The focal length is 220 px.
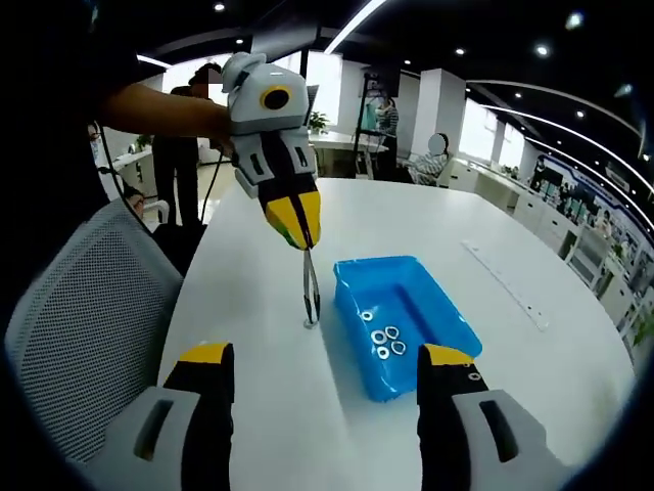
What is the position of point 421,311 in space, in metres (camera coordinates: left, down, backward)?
(-0.124, 0.082, -0.262)

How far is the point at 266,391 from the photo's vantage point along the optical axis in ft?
0.555

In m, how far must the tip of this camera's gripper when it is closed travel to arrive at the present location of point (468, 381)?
0.085

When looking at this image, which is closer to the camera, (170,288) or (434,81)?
(170,288)

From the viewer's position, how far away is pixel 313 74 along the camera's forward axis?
10.209 feet

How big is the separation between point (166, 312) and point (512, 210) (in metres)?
4.460

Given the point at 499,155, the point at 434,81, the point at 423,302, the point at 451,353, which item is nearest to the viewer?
the point at 451,353

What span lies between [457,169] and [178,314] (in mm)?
3705

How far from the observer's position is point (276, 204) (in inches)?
6.87

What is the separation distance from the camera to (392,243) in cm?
42.0

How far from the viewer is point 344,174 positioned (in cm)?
276.1

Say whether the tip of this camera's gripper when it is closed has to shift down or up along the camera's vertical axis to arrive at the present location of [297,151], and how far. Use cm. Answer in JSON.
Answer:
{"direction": "up", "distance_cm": 15.9}

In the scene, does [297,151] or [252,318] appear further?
[252,318]

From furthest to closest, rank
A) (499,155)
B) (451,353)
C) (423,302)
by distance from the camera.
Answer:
1. (499,155)
2. (423,302)
3. (451,353)

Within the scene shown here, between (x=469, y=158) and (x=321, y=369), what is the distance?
5.711 m

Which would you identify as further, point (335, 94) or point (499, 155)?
point (499, 155)

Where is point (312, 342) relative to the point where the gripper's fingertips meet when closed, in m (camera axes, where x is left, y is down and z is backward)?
(0.022, 0.040, -0.100)

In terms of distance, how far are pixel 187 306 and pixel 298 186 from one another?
0.213 metres

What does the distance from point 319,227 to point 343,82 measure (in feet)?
14.696

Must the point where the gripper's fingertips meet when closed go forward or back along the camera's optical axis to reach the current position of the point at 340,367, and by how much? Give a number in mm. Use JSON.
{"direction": "forward", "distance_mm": 76}

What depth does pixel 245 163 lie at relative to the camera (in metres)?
0.176

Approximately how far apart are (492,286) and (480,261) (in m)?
0.086

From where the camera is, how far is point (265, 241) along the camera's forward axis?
15.01 inches

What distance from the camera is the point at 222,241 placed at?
0.366 meters

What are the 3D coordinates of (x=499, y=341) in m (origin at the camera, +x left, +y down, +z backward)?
(-0.252, 0.134, -0.224)

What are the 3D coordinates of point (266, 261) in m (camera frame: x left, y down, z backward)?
(0.099, 0.018, -0.335)

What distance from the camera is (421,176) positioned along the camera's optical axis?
2055 mm
